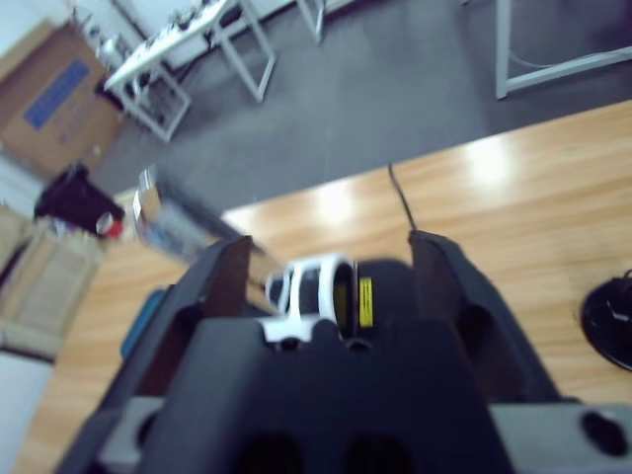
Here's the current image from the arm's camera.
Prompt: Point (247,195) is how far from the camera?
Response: 221.5 centimeters

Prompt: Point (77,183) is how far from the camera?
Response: 128.3 centimeters

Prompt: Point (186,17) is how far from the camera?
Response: 264.4 centimeters

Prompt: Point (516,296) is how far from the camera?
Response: 39.2 centimeters

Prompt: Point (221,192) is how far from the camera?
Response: 239.9 centimeters

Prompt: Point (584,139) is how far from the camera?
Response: 45.9 centimeters

